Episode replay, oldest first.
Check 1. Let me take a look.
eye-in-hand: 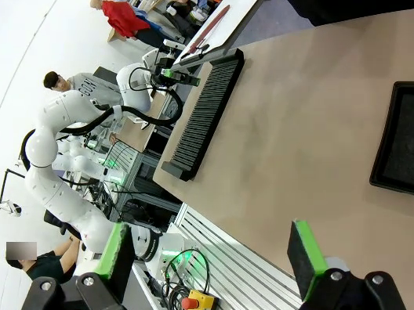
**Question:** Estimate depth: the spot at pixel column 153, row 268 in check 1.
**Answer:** 99.5 cm

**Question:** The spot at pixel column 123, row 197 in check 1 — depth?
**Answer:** 200.7 cm

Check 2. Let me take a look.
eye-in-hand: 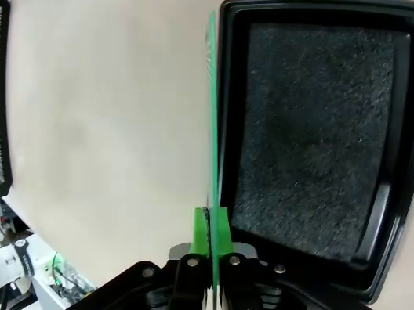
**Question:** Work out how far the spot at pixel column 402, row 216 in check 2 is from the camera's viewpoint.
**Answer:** 14.2 cm

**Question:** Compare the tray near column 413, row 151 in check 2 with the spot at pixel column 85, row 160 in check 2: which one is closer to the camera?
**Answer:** The tray near column 413, row 151 in check 2

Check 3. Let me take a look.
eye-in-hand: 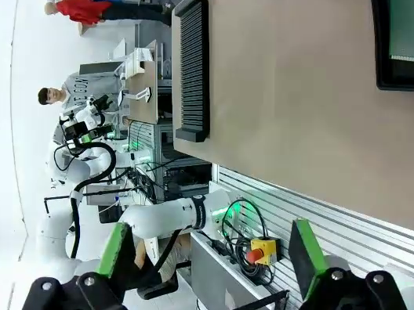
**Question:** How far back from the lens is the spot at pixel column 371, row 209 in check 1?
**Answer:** 40.4 cm

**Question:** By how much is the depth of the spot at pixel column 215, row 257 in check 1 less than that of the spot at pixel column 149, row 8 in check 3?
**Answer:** 256.3 cm

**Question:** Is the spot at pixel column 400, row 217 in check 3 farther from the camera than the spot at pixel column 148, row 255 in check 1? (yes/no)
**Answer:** No

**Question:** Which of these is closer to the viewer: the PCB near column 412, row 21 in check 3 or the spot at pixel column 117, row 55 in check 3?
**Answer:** The PCB near column 412, row 21 in check 3

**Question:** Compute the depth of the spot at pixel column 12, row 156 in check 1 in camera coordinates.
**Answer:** 435.1 cm

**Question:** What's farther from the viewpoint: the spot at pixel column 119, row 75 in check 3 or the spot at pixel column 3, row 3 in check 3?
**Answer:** The spot at pixel column 3, row 3 in check 3

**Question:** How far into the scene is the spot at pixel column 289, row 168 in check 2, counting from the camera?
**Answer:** 18.8 cm

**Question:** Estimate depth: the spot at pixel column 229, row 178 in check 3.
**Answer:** 108.3 cm

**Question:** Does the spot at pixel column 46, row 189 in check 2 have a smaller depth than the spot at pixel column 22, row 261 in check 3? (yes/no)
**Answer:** Yes

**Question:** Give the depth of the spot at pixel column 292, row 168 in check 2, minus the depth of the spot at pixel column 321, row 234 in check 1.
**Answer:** -27.8 cm

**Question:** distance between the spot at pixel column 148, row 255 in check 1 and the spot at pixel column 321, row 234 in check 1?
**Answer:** 69.3 cm

